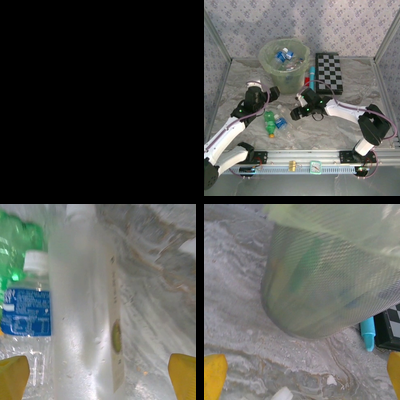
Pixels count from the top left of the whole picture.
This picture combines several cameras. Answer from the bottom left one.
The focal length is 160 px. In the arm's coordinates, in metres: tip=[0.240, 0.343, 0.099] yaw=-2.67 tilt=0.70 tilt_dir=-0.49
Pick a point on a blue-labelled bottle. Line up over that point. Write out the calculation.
Blue-labelled bottle: pixel (27, 314)
Where the gripper would land: (132, 343)
Gap right in the picture: about -0.084 m
Gap up in the picture: about 0.032 m
Picture right, in the arm's axes = (cos(yaw), sin(yaw)) = (cos(-2.67), sin(-2.67)) = (-0.891, -0.454)
Picture up, in the arm's axes = (-sin(yaw), cos(yaw)) = (0.454, -0.891)
Move = gap right * picture right + gap up * picture up = -0.084 * (-0.891, -0.454) + 0.032 * (0.454, -0.891) = (0.089, 0.010) m
Target = tip + move = (0.240, 0.343) + (0.089, 0.010) = (0.329, 0.353) m
Distance to move = sqrt(0.089^2 + 0.010^2) = 0.090 m
Lined up before the move (within 0.02 m)? 0.090 >= 0.02, so no
